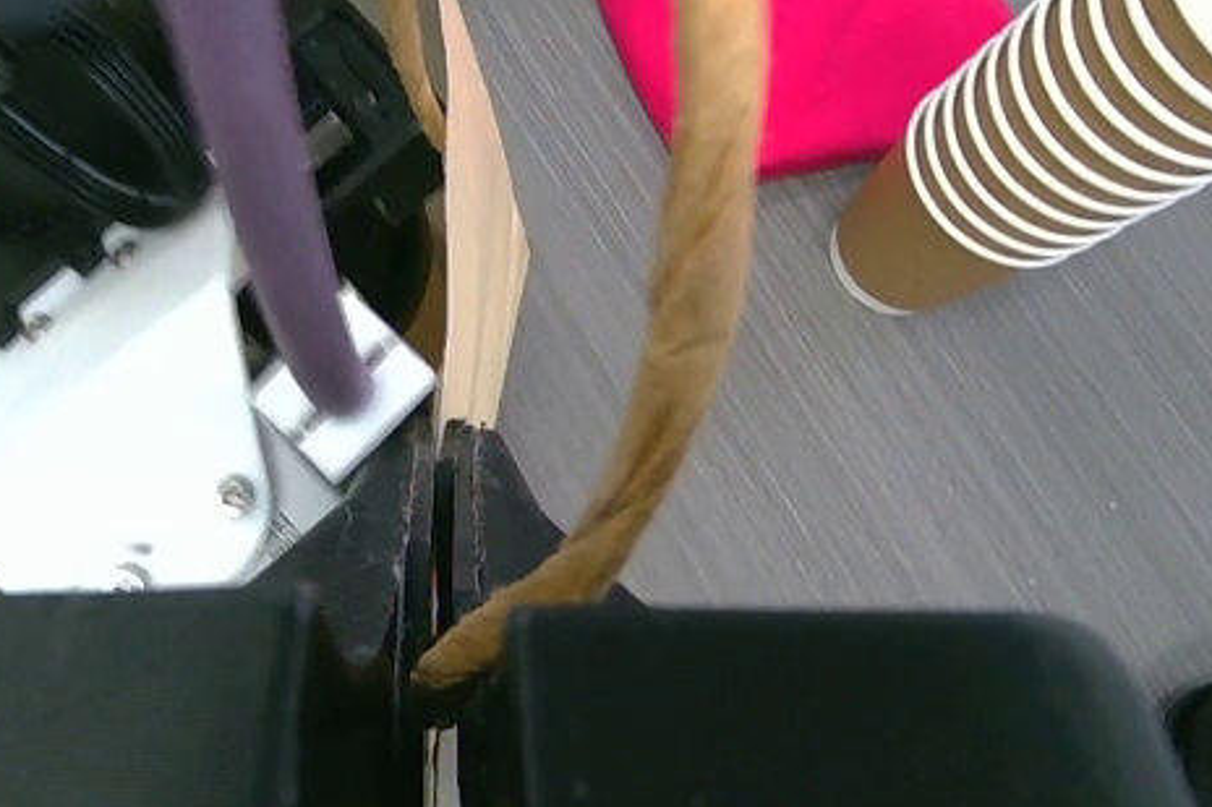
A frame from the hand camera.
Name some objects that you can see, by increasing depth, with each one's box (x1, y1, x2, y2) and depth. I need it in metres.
1. brown paper cup: [972, 47, 1141, 230], 0.368 m
2. brown paper cup: [943, 50, 1128, 248], 0.380 m
3. brown paper cup: [914, 73, 1050, 266], 0.403 m
4. brown paper cup: [831, 123, 1013, 313], 0.455 m

